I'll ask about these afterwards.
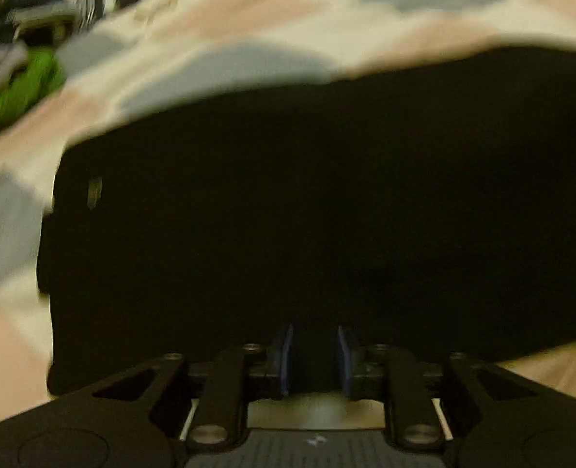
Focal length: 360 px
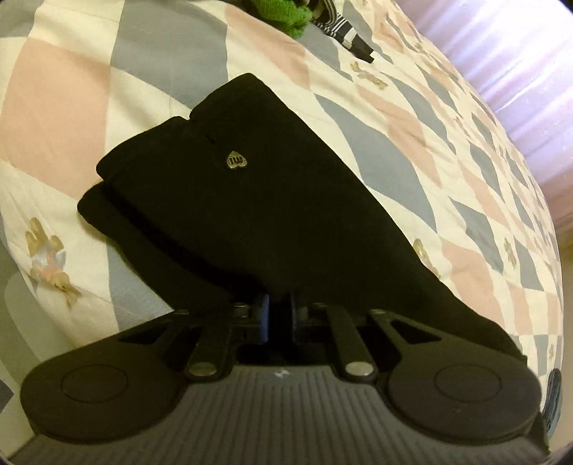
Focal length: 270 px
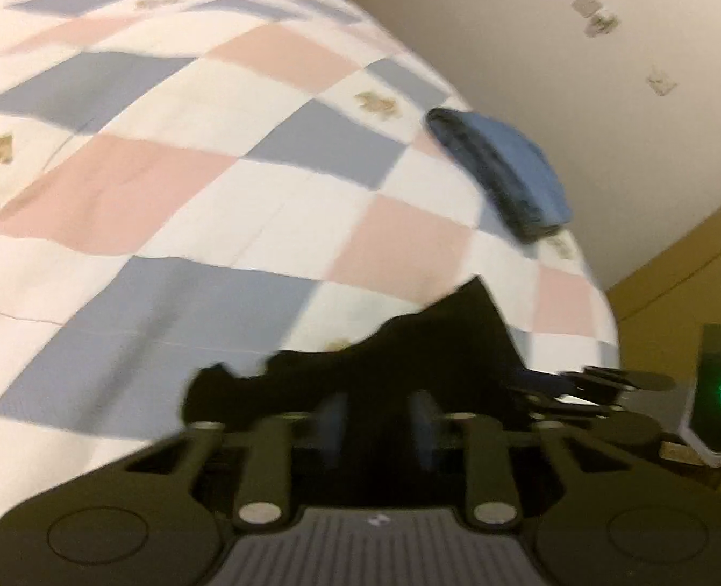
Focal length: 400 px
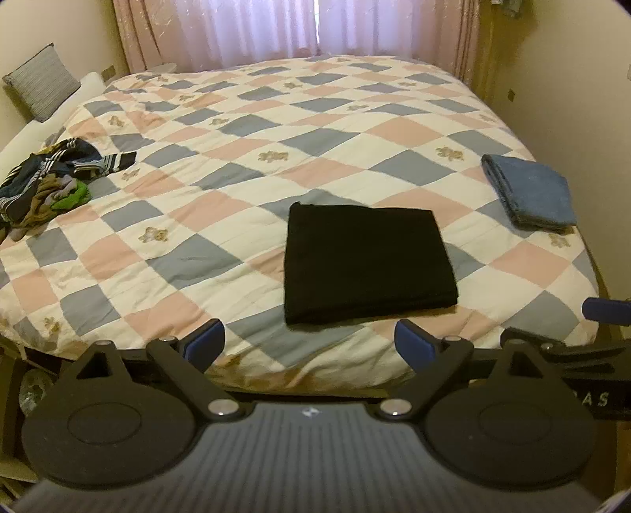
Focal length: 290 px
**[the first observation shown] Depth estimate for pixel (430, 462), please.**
5.1 cm.

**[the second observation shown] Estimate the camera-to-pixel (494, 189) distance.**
The depth is 50.2 cm.

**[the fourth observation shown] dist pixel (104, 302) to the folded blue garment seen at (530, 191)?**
Roughly 99.3 cm in a straight line.

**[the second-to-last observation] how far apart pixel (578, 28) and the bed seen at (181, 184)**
Estimated: 153.9 cm.

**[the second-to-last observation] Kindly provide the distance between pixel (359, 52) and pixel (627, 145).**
Roughly 116.3 cm.

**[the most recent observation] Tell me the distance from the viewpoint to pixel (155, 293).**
Estimated at 51.9 cm.

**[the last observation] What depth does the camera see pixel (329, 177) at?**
I'd say 67.6 cm.

